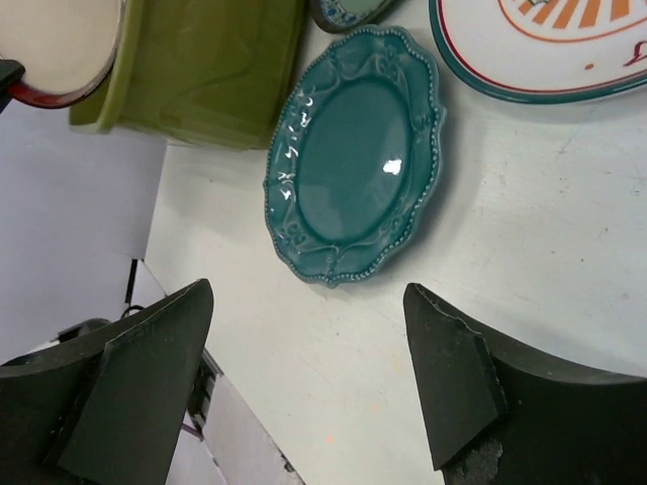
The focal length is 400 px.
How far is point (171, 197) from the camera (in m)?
0.699
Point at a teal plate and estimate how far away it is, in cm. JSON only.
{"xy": [354, 157], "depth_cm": 31.9}
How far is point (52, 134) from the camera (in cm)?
68.0
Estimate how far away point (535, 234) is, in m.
0.210
